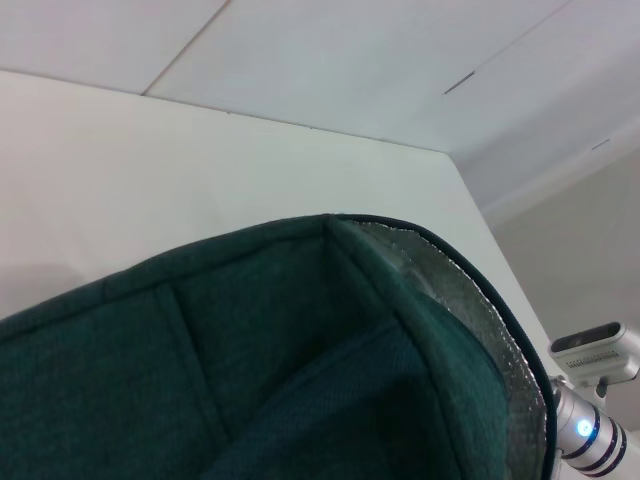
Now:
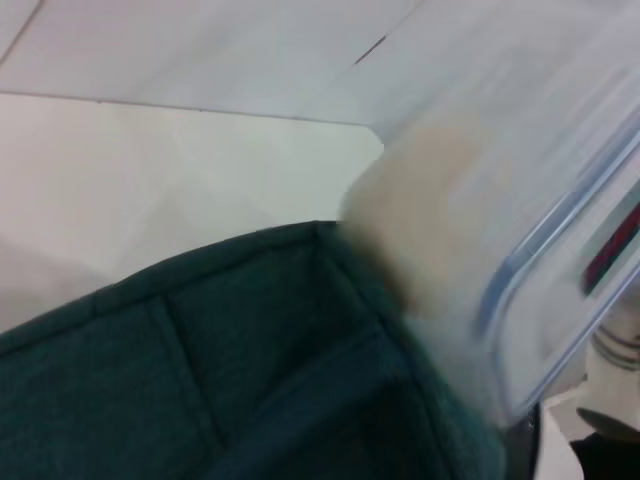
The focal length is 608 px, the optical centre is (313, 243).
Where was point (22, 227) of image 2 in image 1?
[169, 207]
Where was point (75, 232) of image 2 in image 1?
[206, 216]
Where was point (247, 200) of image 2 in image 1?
[338, 207]
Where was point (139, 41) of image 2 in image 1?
[270, 63]
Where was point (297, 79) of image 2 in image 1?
[391, 104]
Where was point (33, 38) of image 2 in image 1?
[192, 56]
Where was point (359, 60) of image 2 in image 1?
[448, 91]
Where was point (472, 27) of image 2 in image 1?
[555, 67]
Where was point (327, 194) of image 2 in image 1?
[406, 210]
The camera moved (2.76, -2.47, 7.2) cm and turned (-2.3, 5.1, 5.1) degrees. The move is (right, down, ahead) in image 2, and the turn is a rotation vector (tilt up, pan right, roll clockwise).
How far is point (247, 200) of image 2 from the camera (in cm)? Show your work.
Same point in image 1: (338, 207)
Lens distortion: small
Without the rotation = (338, 207) rotated by (2.3, -5.1, -5.1) degrees = (279, 183)
Shift in x = 279 - 247 = 32 px
Pixels from centre = 279 - 313 = -34 px
Depth = (focal length * move right - pixels from centre * move ahead) / shift = (608 * 2.76 - (-34) * 7.2) / 32 = (1678.08 - (-244.8)) / 32 = 1922.88 / 32 = 60.1 cm
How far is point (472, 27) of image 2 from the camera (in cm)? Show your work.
Same point in image 1: (555, 67)
Lens distortion: small
Without the rotation = (555, 67) rotated by (2.3, -5.1, -5.1) degrees = (480, 28)
Shift in x = 480 - 472 = 8 px, too small to triangulate
Depth ~ 74.3 cm
